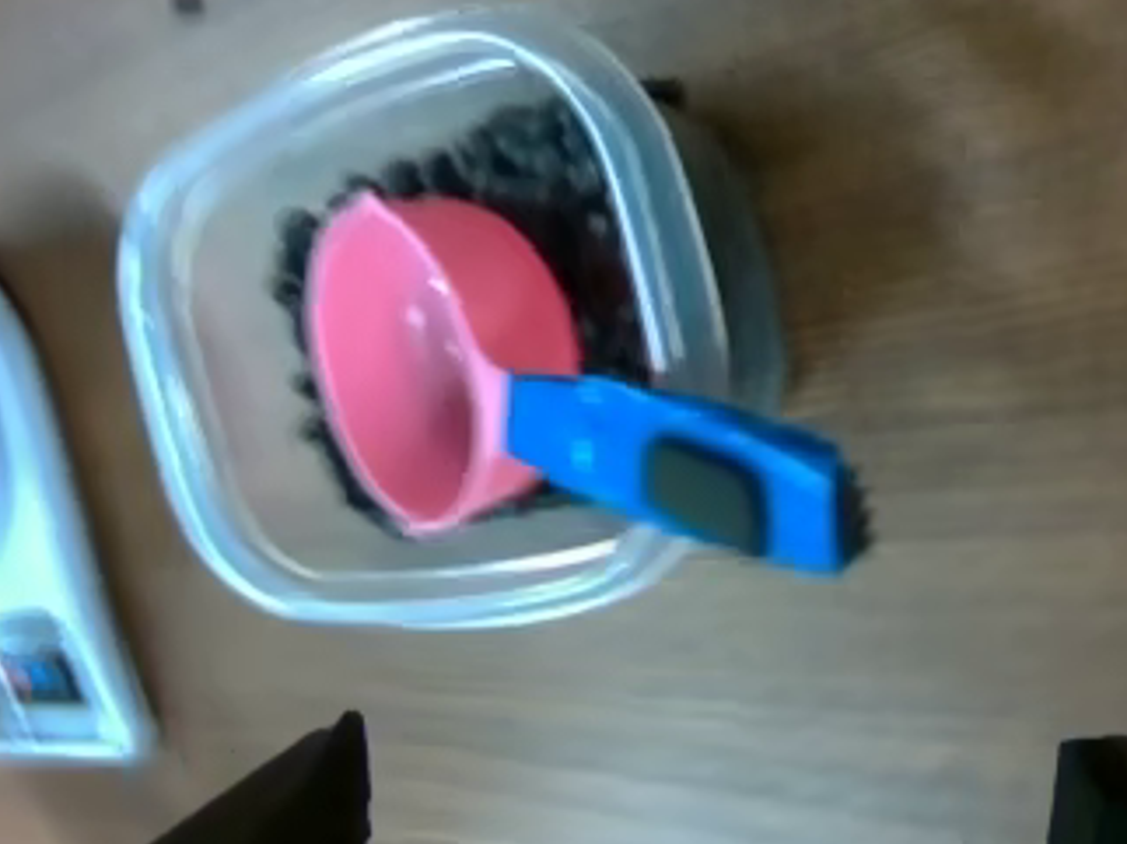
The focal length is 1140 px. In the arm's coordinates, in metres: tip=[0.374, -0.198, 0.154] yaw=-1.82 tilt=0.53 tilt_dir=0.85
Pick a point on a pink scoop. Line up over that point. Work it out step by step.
Pink scoop: pixel (477, 288)
Spot straight below the gripper: (1094, 405)
Offset right in the image ≈ -0.116 m
Offset up in the image ≈ 0.023 m
Image right, in the arm's axes = (cos(yaw), sin(yaw)) = (cos(-1.82), sin(-1.82)) = (-0.247, -0.969)
Image up, in the arm's axes = (-sin(yaw), cos(yaw)) = (0.969, -0.247)
Move = offset right × image right + offset up × image up = -0.116 × (-0.247, -0.969) + 0.023 × (0.969, -0.247) = (0.051, 0.107) m
Target = tip + move = (0.374, -0.198) + (0.051, 0.107) = (0.425, -0.091) m
Length of the move = √(0.051² + 0.107²) = 0.119 m
Lined up already (within 0.02 m)? 0.119 ≥ 0.02, so no
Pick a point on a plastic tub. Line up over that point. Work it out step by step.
Plastic tub: pixel (393, 92)
Spot straight below the gripper: (1094, 405)
Offset right in the image ≈ -0.134 m
Offset up in the image ≈ 0.063 m
Image right, in the arm's axes = (cos(yaw), sin(yaw)) = (cos(-1.82), sin(-1.82)) = (-0.247, -0.969)
Image up, in the arm's axes = (-sin(yaw), cos(yaw)) = (0.969, -0.247)
Move = offset right × image right + offset up × image up = -0.134 × (-0.247, -0.969) + 0.063 × (0.969, -0.247) = (0.094, 0.114) m
Target = tip + move = (0.374, -0.198) + (0.094, 0.114) = (0.468, -0.084) m
Length of the move = √(0.094² + 0.114²) = 0.148 m
Lined up already (within 0.02 m)? 0.148 ≥ 0.02, so no
